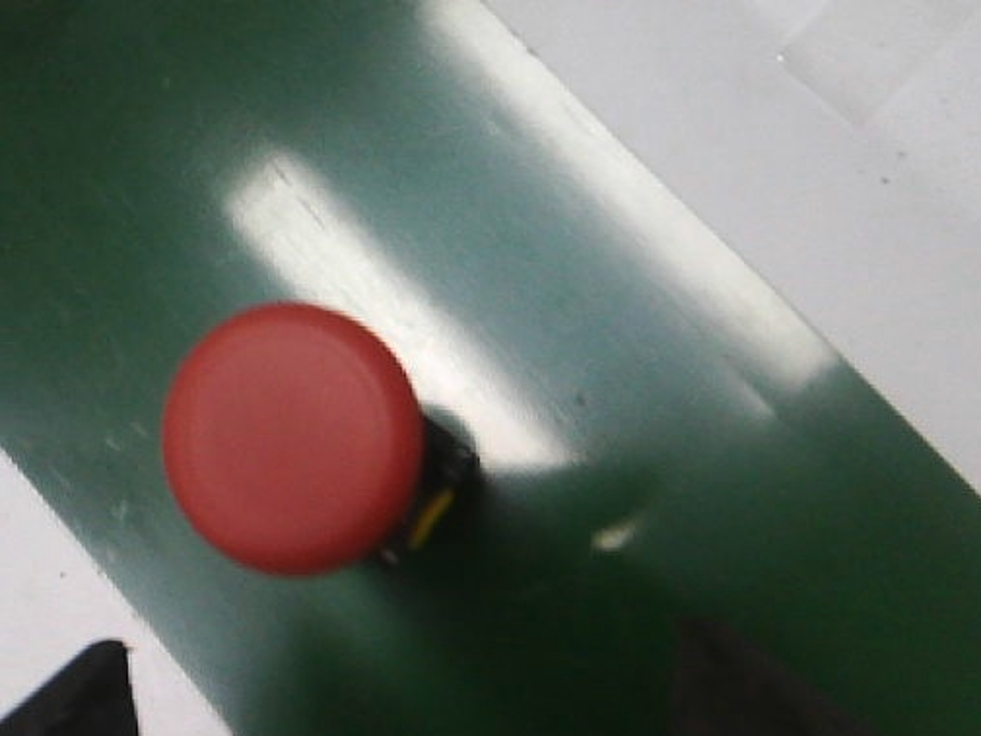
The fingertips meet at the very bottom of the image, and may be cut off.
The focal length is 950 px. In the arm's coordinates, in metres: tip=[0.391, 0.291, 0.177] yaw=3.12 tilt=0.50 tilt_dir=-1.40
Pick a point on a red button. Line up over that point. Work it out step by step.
Red button: at (292, 412)
Spot straight below the gripper: (461, 648)
Gap right in the image ~ -0.012 m
Gap up in the image ~ 0.035 m
Image right, in the arm's axes = (cos(yaw), sin(yaw)) = (cos(3.12), sin(3.12)) = (-1.000, 0.022)
Image up, in the arm's axes = (-sin(yaw), cos(yaw)) = (-0.022, -1.000)
Move = gap right * image right + gap up * image up = -0.012 * (-1.000, 0.022) + 0.035 * (-0.022, -1.000) = (0.011, -0.035) m
Target = tip + move = (0.391, 0.291) + (0.011, -0.035) = (0.402, 0.256) m
Distance to move = sqrt(0.011**2 + (-0.035)**2) = 0.037 m
Lined up to begin with (within 0.02 m)? 0.037 >= 0.02, so no
